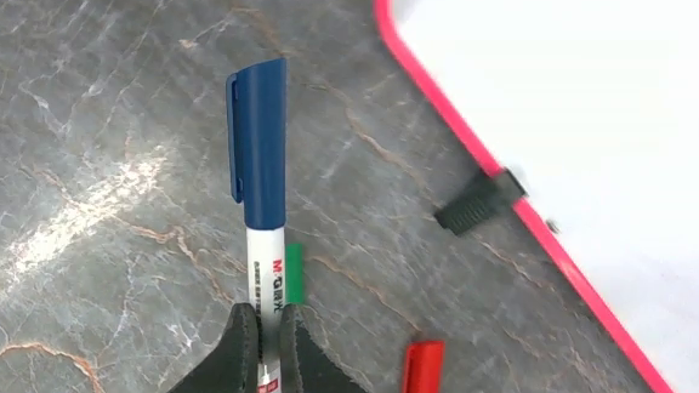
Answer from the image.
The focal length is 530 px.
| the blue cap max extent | 0.039m. |
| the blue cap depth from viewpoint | 0.124m. |
